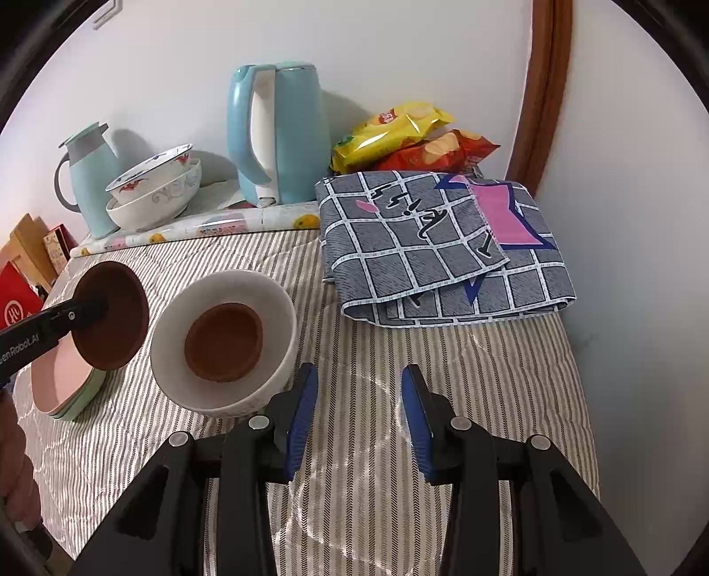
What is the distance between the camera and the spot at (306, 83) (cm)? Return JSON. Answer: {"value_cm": 25.5}
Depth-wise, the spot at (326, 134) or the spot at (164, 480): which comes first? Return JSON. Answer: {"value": "spot at (164, 480)"}
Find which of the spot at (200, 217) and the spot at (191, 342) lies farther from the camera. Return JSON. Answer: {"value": "spot at (200, 217)"}
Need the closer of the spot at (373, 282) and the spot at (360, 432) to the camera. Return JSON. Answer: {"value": "spot at (360, 432)"}
